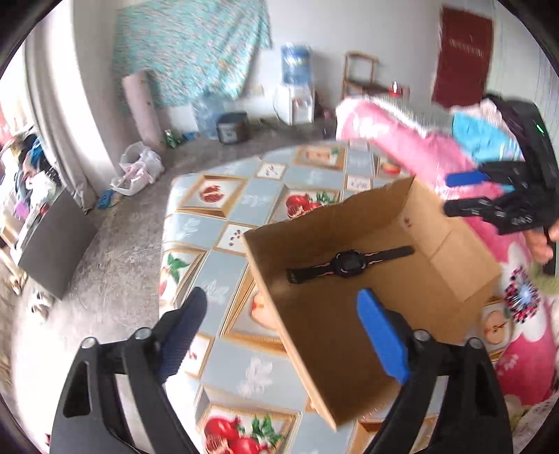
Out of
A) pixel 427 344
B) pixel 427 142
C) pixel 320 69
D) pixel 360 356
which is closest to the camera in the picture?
pixel 427 344

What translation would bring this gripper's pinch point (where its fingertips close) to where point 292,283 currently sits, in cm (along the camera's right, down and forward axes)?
(2.0, 3.6, 18.5)

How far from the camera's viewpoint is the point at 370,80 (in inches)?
66.34

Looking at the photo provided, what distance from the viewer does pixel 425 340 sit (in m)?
0.065

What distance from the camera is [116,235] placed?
1.022m

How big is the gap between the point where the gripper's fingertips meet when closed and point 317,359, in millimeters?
177

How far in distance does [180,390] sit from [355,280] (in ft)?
1.018

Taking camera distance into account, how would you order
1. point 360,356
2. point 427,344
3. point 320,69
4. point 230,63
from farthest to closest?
point 320,69, point 230,63, point 360,356, point 427,344

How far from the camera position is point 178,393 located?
0.214m

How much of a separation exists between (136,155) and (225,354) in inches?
65.80

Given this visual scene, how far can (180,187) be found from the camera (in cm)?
48.8

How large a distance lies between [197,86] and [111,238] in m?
1.387

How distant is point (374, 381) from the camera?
0.216 m

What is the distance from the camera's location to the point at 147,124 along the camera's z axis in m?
1.317

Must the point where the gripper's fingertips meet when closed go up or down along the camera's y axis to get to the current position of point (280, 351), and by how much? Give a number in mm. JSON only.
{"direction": "down", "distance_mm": 120}

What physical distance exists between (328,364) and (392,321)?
205mm

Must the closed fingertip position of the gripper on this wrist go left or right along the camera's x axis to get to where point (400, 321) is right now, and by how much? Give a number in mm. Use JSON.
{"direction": "right", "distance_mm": 53}

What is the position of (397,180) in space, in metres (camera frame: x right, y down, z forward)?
(0.191, -0.090, 0.305)

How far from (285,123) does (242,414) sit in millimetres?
2037

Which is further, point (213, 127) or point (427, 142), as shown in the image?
point (213, 127)

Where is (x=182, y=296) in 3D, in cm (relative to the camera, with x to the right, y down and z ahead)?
(-15.5, 9.7, 30.9)

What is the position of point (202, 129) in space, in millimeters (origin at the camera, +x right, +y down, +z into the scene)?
(-675, -927, 1616)

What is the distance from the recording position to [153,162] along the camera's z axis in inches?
49.98

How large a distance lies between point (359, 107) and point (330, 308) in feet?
2.610

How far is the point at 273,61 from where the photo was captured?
1.443 m

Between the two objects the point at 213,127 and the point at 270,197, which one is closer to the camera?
the point at 270,197

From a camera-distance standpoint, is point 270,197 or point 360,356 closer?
point 360,356
